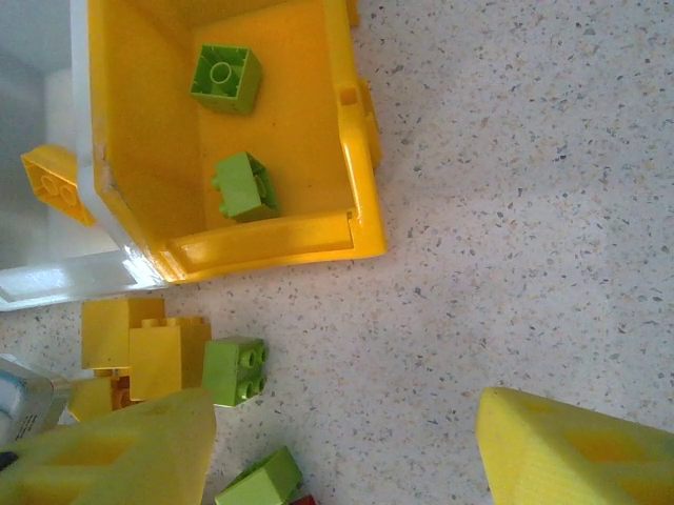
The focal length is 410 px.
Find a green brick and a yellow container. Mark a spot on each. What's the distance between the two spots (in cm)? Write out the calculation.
Green brick: at (234, 370), depth ≈ 20.8 cm
Yellow container: at (274, 243), depth ≈ 20.2 cm
Gap in the image plane ≈ 6.8 cm
Depth gap = 20.8 − 20.2 = 0.6 cm
Distance = √(gap in the image plane² + depth gap²) = √(6.8² + 0.6²) = 6.8 cm
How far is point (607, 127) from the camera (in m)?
0.209
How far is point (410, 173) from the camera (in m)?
0.230
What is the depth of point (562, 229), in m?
0.209
